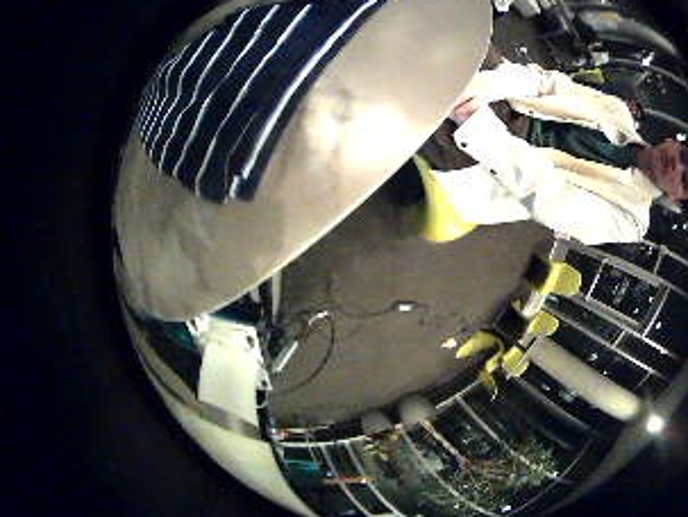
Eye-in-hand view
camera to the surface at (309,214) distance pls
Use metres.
0.133 metres
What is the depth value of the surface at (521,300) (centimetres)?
181.3 centimetres
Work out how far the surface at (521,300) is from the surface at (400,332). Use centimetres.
241.6 centimetres
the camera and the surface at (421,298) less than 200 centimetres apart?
yes
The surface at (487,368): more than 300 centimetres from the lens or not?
no
